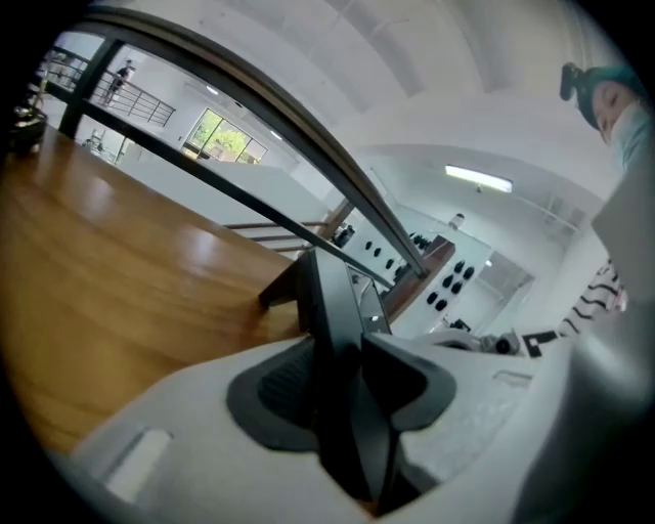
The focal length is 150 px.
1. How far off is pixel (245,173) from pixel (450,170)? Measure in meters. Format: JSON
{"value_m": 3.26}
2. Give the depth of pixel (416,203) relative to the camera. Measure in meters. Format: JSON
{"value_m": 3.43}
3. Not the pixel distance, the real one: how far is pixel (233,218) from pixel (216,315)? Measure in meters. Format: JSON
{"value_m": 1.83}
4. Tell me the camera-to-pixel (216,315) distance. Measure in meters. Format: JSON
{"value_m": 0.12}
